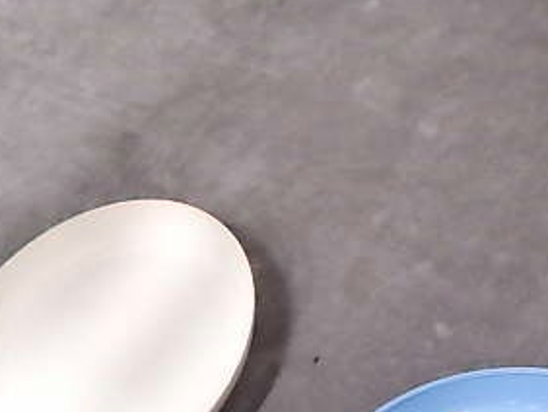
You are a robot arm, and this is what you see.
### camera to the spot at pixel <348, 348> distance pls
Give it in centimeters. Just the number.
45.5

### Please estimate how far the spot at pixel <96, 350> lies from the spot at pixel <455, 352>. Give it in centimeters. Just the number.
21.2

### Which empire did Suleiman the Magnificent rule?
Suleiman the Magnificent ruled the Ottoman Empire.

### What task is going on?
No clear task can be made out, as only parts of a couple of objects on a grey surface are in view.

### How far does the camera sit from the spot at pixel <96, 350>? Give it in centimeters. Just the number.
51.1

### How far away does the spot at pixel <477, 321> sit from the point where this was shot? Give it in centimeters. Just the number.
43.8

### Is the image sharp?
No, it's rather soft and low in detail.

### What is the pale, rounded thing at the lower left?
It's a smooth, off-white oval object, partly cut off by the frame, but exactly what it is isn't clear.

